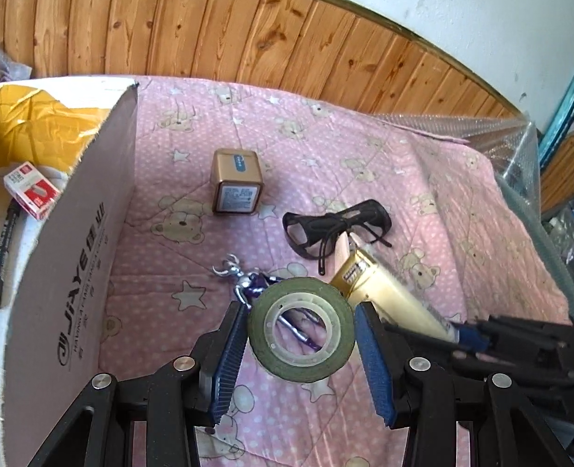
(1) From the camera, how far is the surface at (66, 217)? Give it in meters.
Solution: 0.109 meters
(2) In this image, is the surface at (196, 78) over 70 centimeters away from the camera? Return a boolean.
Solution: false
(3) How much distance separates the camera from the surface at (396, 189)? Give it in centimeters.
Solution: 43.6 centimeters
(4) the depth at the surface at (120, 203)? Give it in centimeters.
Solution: 21.7 centimeters
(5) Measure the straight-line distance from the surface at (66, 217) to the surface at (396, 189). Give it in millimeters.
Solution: 437 millimeters
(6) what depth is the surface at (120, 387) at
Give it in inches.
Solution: 2.7 inches
